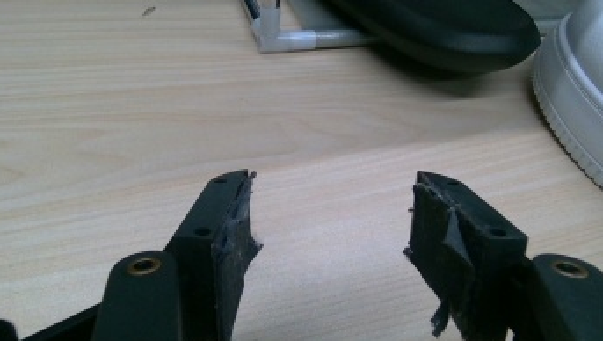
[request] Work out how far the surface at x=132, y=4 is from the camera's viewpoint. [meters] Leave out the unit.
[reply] 0.268
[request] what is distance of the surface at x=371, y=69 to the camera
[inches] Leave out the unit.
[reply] 9.4
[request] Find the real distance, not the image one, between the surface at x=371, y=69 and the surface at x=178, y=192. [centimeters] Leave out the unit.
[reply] 14.4
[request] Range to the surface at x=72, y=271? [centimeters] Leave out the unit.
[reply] 12.7
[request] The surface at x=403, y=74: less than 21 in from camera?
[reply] Yes.
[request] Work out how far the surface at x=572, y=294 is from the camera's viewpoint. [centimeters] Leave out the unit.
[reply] 5.9
